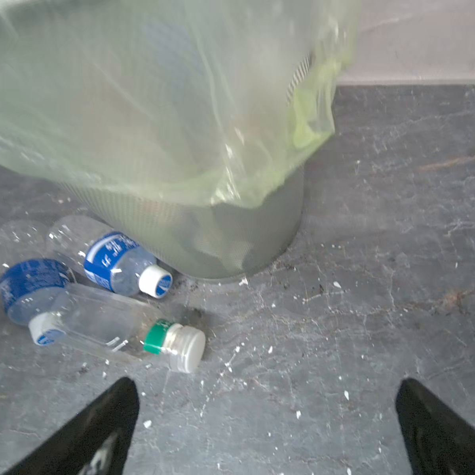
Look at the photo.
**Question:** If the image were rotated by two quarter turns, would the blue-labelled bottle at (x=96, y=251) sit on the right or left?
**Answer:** Right.

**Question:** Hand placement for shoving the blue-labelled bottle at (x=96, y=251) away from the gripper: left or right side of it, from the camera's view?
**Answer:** Right.

